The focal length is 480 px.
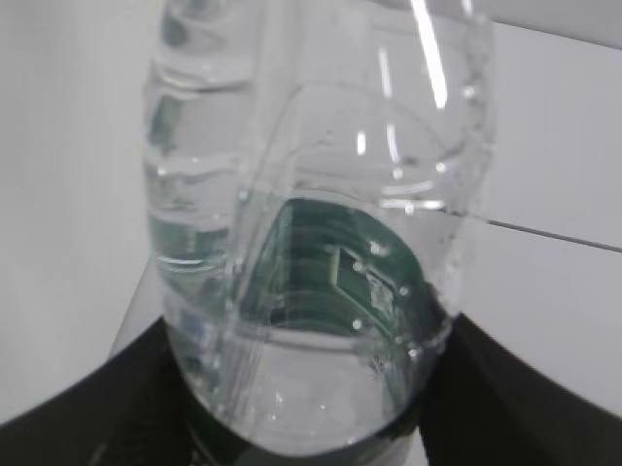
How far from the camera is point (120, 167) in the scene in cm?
35.9

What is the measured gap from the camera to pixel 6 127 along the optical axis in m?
0.223

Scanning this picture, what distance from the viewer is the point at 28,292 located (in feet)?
0.878

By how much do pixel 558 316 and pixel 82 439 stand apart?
0.454 meters

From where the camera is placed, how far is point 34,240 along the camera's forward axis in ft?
0.865

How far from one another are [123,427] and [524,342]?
1.378ft

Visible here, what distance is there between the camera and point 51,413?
6.8cm

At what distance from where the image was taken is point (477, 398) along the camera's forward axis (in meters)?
0.075

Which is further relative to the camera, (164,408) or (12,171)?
(12,171)

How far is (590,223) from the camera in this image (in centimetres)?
46.5

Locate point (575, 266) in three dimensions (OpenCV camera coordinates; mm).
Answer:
(251, 49, 460)

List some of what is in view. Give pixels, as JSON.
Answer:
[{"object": "bottle", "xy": [311, 243]}]

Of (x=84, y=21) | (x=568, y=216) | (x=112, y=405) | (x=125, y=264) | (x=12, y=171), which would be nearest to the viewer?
(x=112, y=405)

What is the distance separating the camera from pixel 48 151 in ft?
0.856

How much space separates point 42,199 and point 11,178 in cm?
3.2

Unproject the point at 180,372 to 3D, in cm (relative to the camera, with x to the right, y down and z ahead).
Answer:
(-2.5, 2.9, 8.9)

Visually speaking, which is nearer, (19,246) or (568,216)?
(19,246)

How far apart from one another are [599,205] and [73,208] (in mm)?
463
